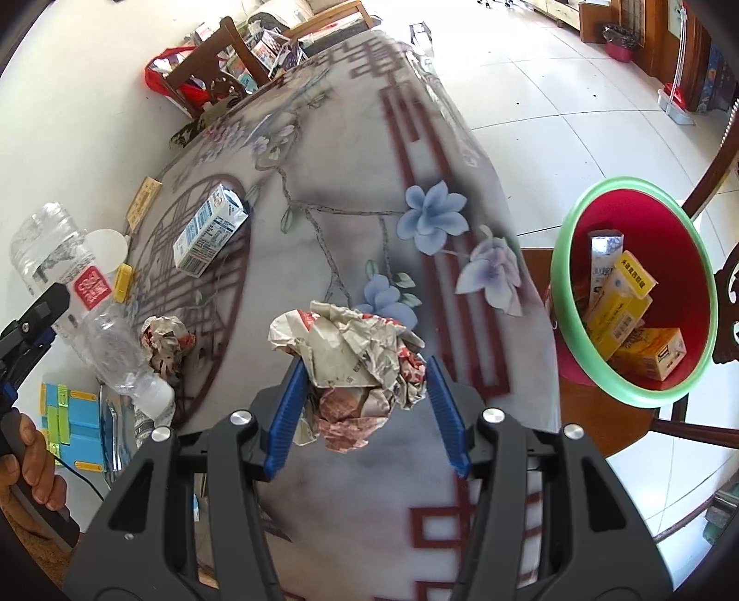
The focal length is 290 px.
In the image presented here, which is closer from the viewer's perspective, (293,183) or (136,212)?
(293,183)

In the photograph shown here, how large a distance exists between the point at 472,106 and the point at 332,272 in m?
1.428

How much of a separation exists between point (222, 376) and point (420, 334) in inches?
8.19

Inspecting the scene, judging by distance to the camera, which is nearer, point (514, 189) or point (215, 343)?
point (215, 343)

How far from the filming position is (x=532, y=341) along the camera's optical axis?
6.43 inches

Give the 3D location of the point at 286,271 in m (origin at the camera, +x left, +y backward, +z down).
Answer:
(0.076, -0.261, -0.018)

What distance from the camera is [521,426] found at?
70 millimetres

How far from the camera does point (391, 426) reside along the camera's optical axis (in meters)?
0.179

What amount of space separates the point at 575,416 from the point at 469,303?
15.37 inches

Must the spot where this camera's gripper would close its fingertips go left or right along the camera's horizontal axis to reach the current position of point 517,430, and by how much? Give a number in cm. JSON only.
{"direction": "right", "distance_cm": 4.3}

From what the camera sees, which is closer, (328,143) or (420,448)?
(420,448)

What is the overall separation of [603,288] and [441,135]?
28.1cm

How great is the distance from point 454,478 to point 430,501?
2.4 cm

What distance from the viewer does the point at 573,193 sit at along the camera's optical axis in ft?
2.774

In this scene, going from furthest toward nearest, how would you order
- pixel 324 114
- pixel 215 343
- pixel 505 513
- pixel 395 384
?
1. pixel 324 114
2. pixel 215 343
3. pixel 395 384
4. pixel 505 513

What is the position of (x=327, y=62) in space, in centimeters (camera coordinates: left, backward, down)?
(7.3, -39.8, -42.0)

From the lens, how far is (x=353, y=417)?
0.360 ft

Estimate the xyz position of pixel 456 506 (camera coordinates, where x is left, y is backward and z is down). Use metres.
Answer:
(-0.059, -0.140, 0.143)

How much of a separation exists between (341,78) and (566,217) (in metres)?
0.371

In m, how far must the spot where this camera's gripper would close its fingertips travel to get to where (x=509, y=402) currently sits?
0.097

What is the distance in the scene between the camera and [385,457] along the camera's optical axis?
0.567 ft

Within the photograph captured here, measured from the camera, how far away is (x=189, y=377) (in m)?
0.285

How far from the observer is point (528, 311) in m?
0.172

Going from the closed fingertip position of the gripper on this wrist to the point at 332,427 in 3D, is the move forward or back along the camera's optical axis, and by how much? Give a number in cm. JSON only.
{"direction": "back", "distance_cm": 2.0}

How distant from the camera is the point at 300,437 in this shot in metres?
0.118

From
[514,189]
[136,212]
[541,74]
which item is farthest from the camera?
[541,74]

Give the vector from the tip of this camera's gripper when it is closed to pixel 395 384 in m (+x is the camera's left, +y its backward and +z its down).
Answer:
(-0.010, 0.015, 0.003)
